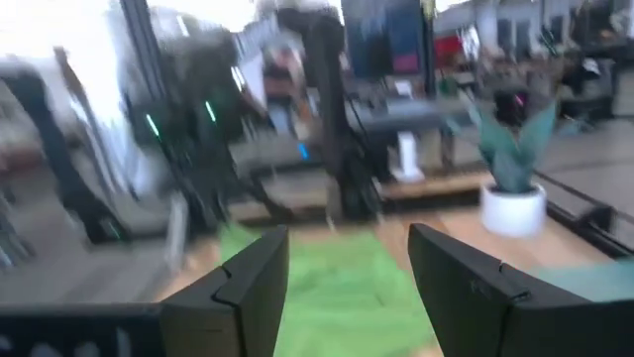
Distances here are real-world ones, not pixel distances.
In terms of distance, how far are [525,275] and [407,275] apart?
41.6cm

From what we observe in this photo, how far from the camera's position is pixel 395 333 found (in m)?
0.369

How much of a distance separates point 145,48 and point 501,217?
604mm

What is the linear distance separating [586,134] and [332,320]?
4213 mm

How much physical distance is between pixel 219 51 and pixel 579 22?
3328 millimetres

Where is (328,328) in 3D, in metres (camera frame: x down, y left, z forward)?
(0.179, -0.015, 0.385)

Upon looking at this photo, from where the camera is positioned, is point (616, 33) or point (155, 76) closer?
point (155, 76)

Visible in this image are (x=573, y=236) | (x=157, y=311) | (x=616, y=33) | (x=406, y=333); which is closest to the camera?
(x=157, y=311)

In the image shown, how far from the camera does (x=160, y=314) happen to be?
0.112 ft

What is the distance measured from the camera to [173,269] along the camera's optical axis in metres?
0.530

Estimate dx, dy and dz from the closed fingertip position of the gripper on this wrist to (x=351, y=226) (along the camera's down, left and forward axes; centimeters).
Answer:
(6.8, -5.4, 48.5)

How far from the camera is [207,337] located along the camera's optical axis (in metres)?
0.045

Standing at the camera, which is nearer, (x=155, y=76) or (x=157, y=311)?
(x=157, y=311)

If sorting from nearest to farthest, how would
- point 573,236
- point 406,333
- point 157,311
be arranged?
1. point 157,311
2. point 406,333
3. point 573,236

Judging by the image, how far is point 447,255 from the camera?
0.264 feet

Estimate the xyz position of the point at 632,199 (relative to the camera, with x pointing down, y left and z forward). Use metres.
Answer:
(0.138, -2.151, 2.166)

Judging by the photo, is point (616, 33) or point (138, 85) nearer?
point (138, 85)

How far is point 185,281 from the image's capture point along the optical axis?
1.629 ft

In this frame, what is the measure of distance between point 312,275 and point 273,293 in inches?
16.23

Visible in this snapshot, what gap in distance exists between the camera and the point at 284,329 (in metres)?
0.390

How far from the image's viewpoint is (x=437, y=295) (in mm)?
86

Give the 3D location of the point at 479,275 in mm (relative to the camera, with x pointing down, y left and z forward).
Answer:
(20, -35, 68)

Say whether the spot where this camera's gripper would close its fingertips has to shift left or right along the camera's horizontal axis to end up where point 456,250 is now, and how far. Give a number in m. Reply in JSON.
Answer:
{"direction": "right", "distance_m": 0.025}

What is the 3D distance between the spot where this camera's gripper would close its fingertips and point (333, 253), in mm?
429

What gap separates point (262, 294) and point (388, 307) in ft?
1.231

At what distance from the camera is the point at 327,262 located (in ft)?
1.655

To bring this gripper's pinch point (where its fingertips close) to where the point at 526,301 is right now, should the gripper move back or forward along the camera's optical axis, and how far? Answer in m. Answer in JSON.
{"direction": "back", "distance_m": 0.051}
